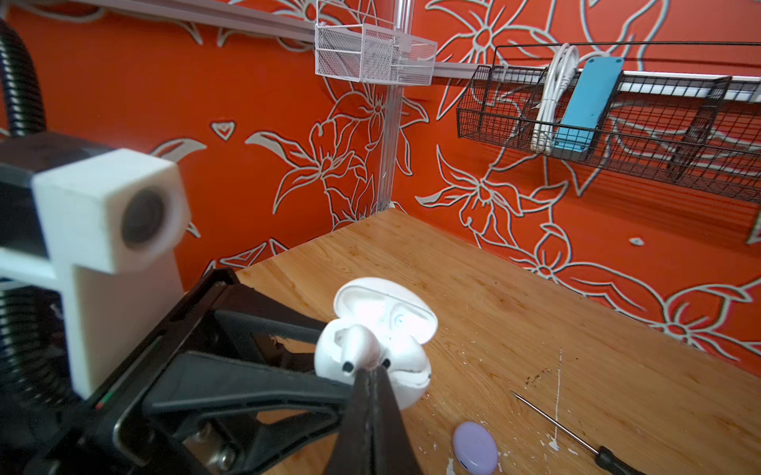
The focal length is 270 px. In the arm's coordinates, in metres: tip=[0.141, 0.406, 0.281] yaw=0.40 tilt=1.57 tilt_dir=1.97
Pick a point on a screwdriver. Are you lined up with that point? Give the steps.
Screwdriver: at (611, 459)
Where the gripper would land if it went straight down: below the picture
Offset right in the picture ≈ 0.286 m
Offset up in the picture ≈ 0.096 m
Picture right, in the arm's axes = (cos(yaw), sin(yaw)) = (cos(0.40), sin(0.40)) = (0.921, 0.389)
Picture up, in the arm's axes = (-sin(yaw), cos(yaw)) = (-0.389, 0.921)
Move = offset right × picture right + offset up × picture up = 0.286 × (0.921, 0.389) + 0.096 × (-0.389, 0.921) = (0.226, 0.200) m
New position = tip + move = (0.141, 0.406) + (0.226, 0.200) = (0.367, 0.606) m
Distance to move = √(0.226² + 0.200²) = 0.302 m
Lined up (within 0.02 m)? 0.302 ≥ 0.02, so no
